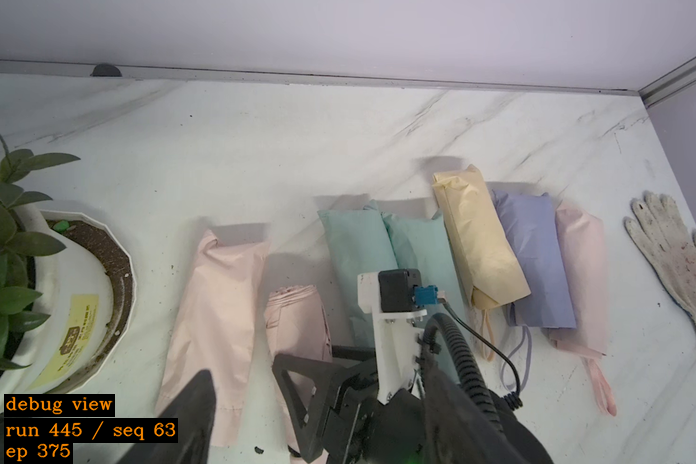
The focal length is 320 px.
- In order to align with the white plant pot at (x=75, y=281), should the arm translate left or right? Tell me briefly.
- From what I can see, left.
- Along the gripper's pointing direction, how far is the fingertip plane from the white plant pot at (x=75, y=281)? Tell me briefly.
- Approx. 12.8 cm.
